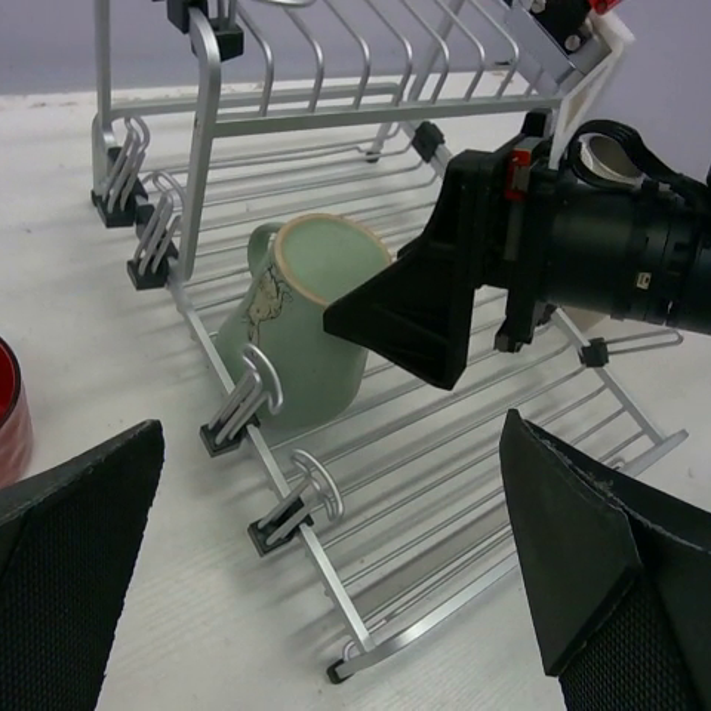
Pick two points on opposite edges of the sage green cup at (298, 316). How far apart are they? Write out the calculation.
Physical size ≈ 14.1 cm
Edges: (272, 425), (323, 215)
Size in the image = √((323 - 272)² + (425 - 215)²) = 216 px
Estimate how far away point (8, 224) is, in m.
0.452
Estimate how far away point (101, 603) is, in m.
0.113
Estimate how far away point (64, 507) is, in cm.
10.0
